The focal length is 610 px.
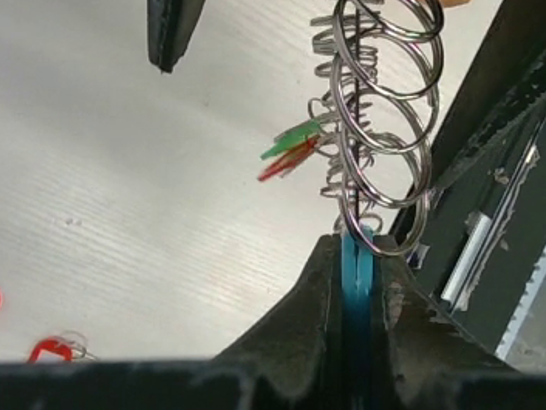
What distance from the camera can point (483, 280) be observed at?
442mm

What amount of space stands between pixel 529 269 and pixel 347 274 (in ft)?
1.275

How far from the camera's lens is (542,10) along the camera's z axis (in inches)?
4.26

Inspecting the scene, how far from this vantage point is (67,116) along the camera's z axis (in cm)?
36.0

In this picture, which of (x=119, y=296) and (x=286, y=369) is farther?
(x=119, y=296)

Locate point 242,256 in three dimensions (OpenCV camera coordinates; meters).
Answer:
(-0.019, 0.032, 0.402)

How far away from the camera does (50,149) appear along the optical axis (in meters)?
0.363

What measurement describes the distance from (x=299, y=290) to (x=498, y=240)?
1.220 feet

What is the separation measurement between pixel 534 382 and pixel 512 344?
0.476m

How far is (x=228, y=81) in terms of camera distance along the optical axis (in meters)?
0.374

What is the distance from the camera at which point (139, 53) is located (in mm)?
361

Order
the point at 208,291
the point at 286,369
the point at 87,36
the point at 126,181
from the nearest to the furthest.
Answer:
1. the point at 286,369
2. the point at 87,36
3. the point at 126,181
4. the point at 208,291

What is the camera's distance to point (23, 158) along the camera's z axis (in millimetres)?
361

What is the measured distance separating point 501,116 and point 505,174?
0.330m

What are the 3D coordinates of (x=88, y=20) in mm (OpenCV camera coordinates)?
(-102, -104, 351)

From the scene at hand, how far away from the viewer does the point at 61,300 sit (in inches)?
15.09

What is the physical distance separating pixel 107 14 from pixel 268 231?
16.2 centimetres

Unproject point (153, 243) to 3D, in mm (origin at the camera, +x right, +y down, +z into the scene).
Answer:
(-71, 23, 387)

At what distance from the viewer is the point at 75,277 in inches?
15.04

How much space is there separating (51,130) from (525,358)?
15.00 inches

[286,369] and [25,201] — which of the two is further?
[25,201]

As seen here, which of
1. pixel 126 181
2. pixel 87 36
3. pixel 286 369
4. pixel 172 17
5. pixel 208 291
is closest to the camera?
pixel 286 369

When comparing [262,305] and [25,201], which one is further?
[262,305]
